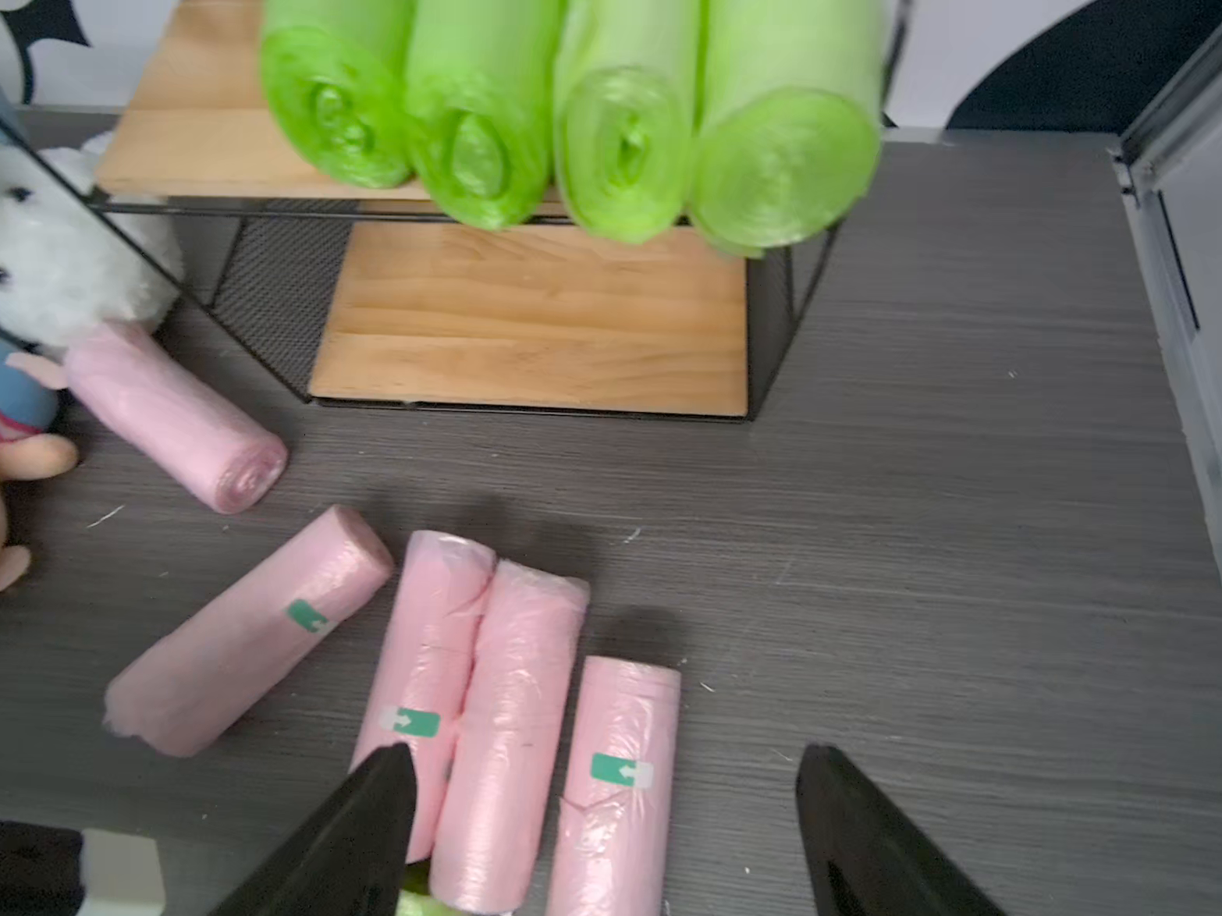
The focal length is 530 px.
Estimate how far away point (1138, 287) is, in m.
0.348
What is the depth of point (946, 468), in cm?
31.3
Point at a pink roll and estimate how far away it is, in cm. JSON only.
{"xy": [213, 668], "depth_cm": 25.7}
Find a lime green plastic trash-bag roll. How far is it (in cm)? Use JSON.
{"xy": [790, 95], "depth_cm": 12.6}
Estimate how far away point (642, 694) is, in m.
0.241
